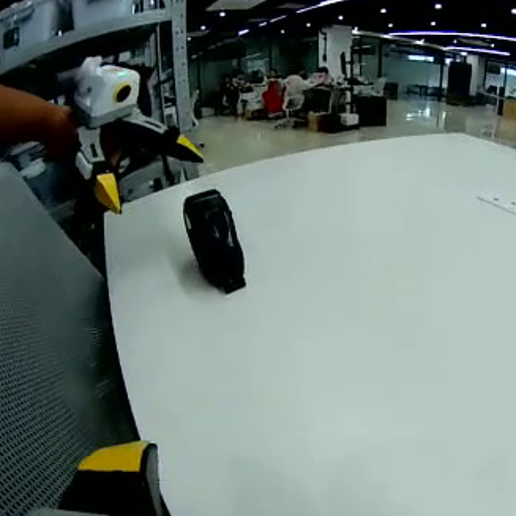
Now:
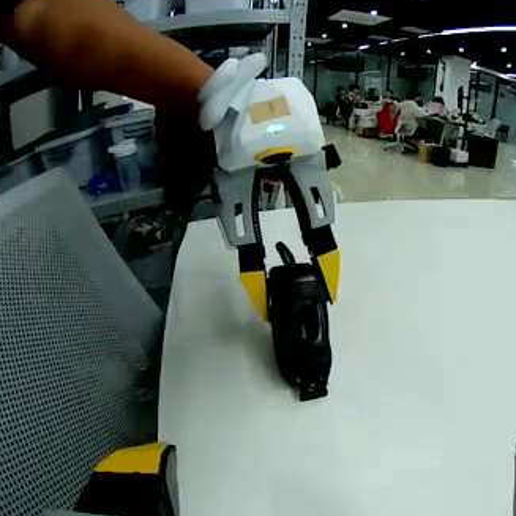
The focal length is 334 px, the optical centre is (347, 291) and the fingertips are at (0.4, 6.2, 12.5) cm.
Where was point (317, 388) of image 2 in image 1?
[236, 280]
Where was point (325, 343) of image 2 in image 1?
[236, 243]
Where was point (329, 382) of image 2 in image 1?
[244, 277]
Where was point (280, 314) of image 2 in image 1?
[195, 224]
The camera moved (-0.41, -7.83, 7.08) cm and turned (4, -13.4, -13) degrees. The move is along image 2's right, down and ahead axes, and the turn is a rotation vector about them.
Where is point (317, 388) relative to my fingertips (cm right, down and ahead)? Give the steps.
Match in image 1: (236, 280)
Lens distortion: small
Corrected for the turn = (236, 280) rotated by (-4, 13.4, 13) degrees = (320, 288)
Disparity in y = 288 - 388 = -100 px
Pixels from centre = 288 - 291 = -3 px
Depth = (focal length * move down - pixels from centre * move ahead) / disparity = (334 * (-7.83) - (-3) * 7.08) / (-100) = (-2615.22 - (-21.24)) / (-100) = -2593.98 / (-100) = 25.9 cm
Right of the camera ≈ -2.4 cm
Down from the camera ≈ 7.8 cm
Offset = (right, down, depth) - fingertips = (-2.4, 7.8, 25.9) - (0.4, 6.2, 12.5) = (-2.8, 1.6, 13.4) cm
Would closing now pinch that exact spot? no
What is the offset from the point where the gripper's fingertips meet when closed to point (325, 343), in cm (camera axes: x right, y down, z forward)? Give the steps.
Match in image 1: (236, 243)
Lens distortion: small
Corrected for the turn = (236, 243) rotated by (-4, 13.4, 13) degrees = (328, 254)
Disparity in y = 254 - 343 = -89 px
Pixels from centre = 254 - 291 = -37 px
Depth = (focal length * move down - pixels from centre * move ahead) / disparity = (334 * (-7.83) - (-37) * 7.08) / (-89) = (-2615.22 - (-261.96)) / (-89) = -2353.26 / (-89) = 26.4 cm
Right of the camera = (x - centre x) * depth / focal length = (325 - 347) * 26.4 / 334 = -1.7 cm
Down from the camera = (y - centre y) * depth / focal length = (343 - 291) * 26.4 / 334 = 4.1 cm
Offset = (right, down, depth) - fingertips = (-1.7, 4.1, 26.4) - (0.4, 6.2, 12.5) = (-2.1, -2.1, 13.9) cm
Would closing now pinch that exact spot? no
